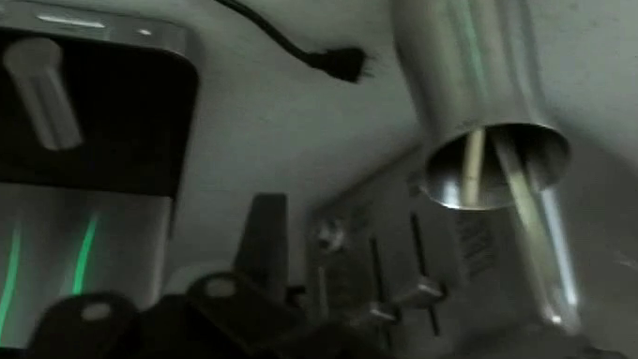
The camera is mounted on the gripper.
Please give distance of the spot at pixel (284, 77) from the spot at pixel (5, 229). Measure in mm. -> 234
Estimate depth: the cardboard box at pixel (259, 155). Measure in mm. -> no cardboard box in view
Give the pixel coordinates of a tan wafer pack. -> no tan wafer pack visible
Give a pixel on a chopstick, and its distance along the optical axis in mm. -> (474, 167), 374 millimetres
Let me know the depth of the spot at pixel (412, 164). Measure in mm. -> 574
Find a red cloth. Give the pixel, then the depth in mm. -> not visible
